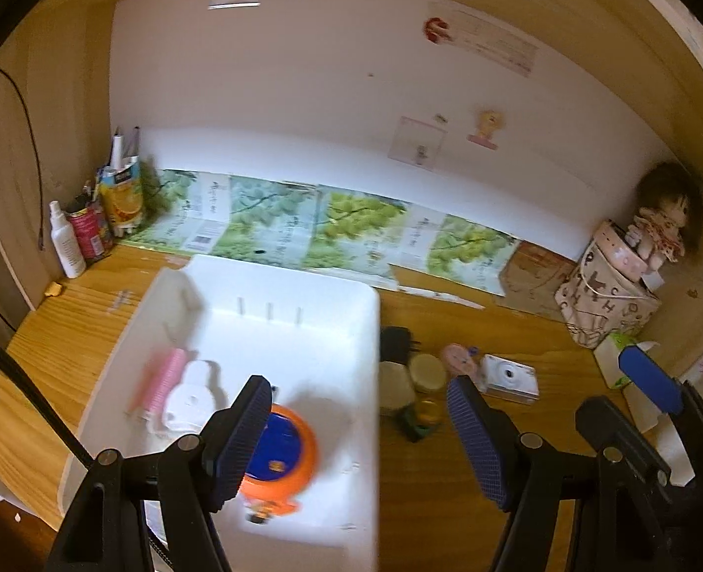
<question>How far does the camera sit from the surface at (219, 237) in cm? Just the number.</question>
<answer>47.9</answer>
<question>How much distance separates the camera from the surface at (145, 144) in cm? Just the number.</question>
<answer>40.6</answer>
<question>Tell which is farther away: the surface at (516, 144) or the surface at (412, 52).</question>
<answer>surface at (516, 144)</answer>
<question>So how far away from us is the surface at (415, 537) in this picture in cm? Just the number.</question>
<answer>21.5</answer>
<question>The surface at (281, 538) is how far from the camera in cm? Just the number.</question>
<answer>19.7</answer>
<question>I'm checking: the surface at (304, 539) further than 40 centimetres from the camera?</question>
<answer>no</answer>
